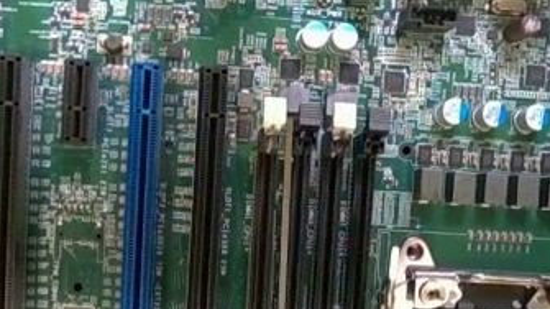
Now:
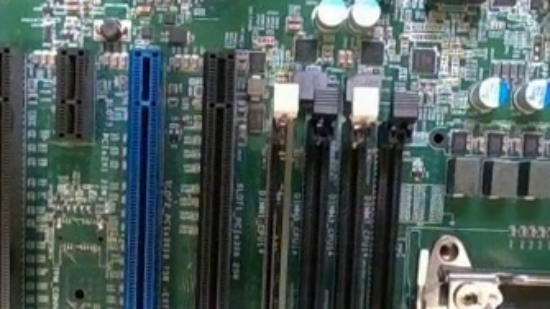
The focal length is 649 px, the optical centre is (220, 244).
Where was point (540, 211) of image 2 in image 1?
[495, 217]
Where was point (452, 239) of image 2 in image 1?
[417, 240]
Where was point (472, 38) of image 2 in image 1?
[436, 63]
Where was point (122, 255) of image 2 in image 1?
[119, 251]
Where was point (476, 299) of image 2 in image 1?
[439, 295]
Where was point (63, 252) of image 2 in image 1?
[63, 247]
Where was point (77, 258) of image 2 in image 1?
[77, 254]
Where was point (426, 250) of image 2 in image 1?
[394, 251]
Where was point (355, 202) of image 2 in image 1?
[332, 207]
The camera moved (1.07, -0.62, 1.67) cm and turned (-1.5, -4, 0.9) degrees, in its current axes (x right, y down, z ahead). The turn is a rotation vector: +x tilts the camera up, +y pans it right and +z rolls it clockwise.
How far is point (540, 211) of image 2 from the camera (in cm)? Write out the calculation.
In image 1: (495, 217)
Lens distortion: small
Corrected for the turn = (495, 217) rotated by (1.5, 4, -0.9) degrees = (550, 194)
Parallax in y = 194 - 211 = -17 px
Pixels from centre = 194 - 244 = -50 px
Depth = (focal length * move down - pixels from centre * move ahead) / parallax = (649 * (-0.62) - (-50) * 1.67) / (-17) = (-402.38 - (-83.5)) / (-17) = -318.88 / (-17) = 18.8 cm
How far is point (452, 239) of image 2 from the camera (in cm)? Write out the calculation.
In image 1: (417, 240)
Lens distortion: small
Corrected for the turn = (417, 240) rotated by (1.5, 4, -0.9) degrees = (468, 219)
Parallax in y = 219 - 239 = -20 px
Pixels from centre = 219 - 244 = -25 px
Depth = (focal length * move down - pixels from centre * move ahead) / parallax = (649 * (-0.62) - (-25) * 1.67) / (-20) = (-402.38 - (-41.75)) / (-20) = -360.63 / (-20) = 18.0 cm
